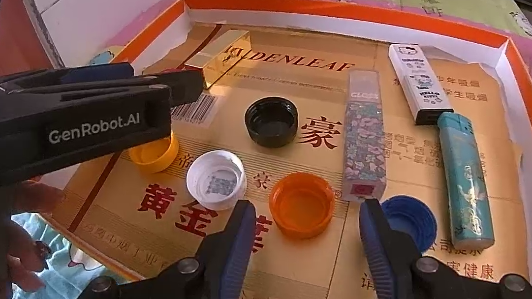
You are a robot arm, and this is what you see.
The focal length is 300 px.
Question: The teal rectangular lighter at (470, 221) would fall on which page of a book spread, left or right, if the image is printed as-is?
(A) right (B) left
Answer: A

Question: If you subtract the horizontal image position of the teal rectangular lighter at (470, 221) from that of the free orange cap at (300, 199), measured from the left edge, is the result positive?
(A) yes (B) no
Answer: B

